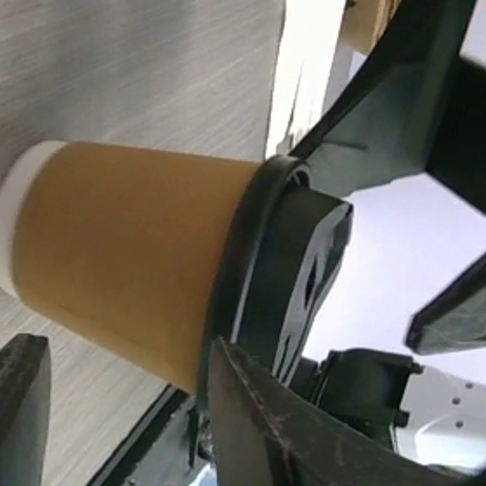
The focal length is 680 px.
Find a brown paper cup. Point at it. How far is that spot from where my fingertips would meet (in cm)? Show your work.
Where the fingertips would meet: at (127, 351), depth: about 14.9 cm
Brown paper cup: at (108, 233), depth: about 21.6 cm
Ahead = object depth - fingertip depth = 21.6 - 14.9 = 6.7 cm
Right of the fingertips: about -0.7 cm
Down from the fingertips: about -2.9 cm
Distance = sqrt(ahead^2 + right^2 + down^2) = sqrt(6.7^2 + (-0.7)^2 + (-2.9)^2) = 7.3 cm
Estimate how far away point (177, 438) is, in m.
0.510
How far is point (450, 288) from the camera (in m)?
0.188
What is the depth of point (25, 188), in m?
0.234
